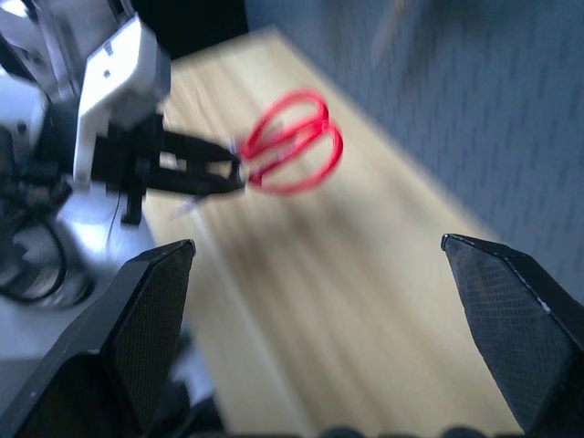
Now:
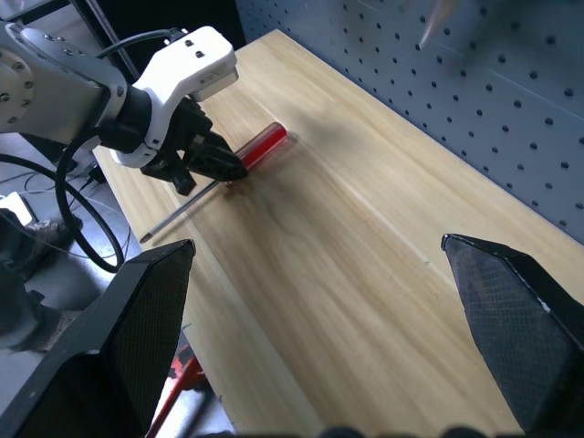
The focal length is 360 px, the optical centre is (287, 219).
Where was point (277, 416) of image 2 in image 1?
[223, 313]
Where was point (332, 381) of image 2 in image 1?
[269, 292]
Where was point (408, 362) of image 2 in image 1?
[330, 283]
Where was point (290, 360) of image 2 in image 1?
[239, 274]
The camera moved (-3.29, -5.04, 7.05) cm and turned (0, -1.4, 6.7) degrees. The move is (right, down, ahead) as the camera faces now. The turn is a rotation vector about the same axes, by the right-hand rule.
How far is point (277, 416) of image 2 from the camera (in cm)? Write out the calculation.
Same point in image 1: (223, 313)
Lens distortion: small
Corrected for the turn = (223, 313) rotated by (0, 1.4, -6.7) degrees = (243, 319)
Shift in y = 319 - 416 = -97 px
Pixels from centre = 319 - 219 = 100 px
Depth = (focal length · move down - pixels from centre · move ahead) / shift = (360 · (-5.04) - 100 · 7.05) / (-97) = (-1814.4 - 705) / (-97) = -2519.4 / (-97) = 26.0 cm
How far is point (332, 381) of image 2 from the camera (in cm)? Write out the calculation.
Same point in image 1: (269, 292)
Lens distortion: small
Corrected for the turn = (269, 292) rotated by (0, 1.4, -6.7) degrees = (286, 293)
Shift in y = 293 - 381 = -88 px
Pixels from centre = 293 - 219 = 74 px
Depth = (focal length · move down - pixels from centre · move ahead) / shift = (360 · (-5.04) - 74 · 7.05) / (-88) = (-1814.4 - 521.7) / (-88) = -2336.1 / (-88) = 26.5 cm
